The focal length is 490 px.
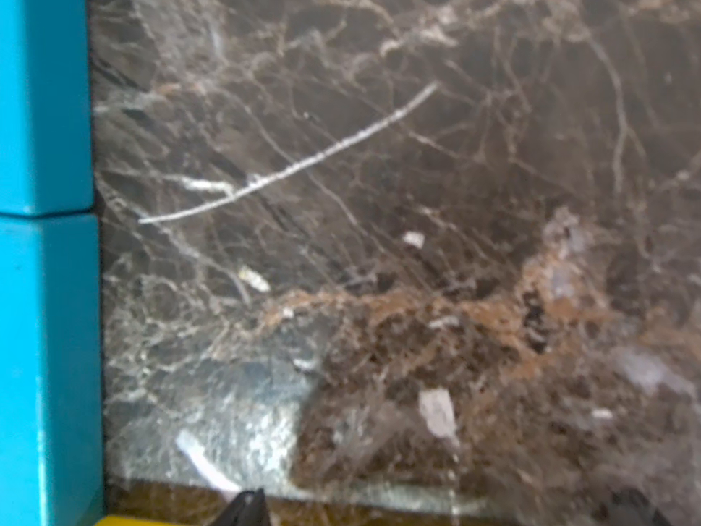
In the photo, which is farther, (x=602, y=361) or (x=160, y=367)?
(x=160, y=367)

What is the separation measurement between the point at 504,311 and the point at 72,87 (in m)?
0.091

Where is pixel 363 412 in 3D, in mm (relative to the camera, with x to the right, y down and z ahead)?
(4, 29, 103)

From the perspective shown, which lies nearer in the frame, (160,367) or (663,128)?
(663,128)

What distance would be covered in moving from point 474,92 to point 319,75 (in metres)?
0.029

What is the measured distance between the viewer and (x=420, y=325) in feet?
0.314

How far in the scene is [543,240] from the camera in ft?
0.281

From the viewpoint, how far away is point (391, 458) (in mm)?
103

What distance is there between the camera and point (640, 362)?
0.084 m

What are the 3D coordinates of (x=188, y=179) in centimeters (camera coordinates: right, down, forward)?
(-3.1, -1.6, 10.4)

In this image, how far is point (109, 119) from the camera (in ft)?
0.349

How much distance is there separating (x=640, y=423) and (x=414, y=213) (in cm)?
5.8

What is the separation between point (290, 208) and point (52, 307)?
0.047m

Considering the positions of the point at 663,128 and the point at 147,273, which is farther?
the point at 147,273

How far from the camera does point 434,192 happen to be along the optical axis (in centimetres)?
9.0

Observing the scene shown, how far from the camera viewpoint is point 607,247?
8.2 centimetres

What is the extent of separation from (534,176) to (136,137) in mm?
79

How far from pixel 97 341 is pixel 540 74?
4.05 inches

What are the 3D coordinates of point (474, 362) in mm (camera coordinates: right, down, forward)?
(25, 18, 94)

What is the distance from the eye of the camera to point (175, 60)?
0.100m

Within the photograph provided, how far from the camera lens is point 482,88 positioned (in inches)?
3.30
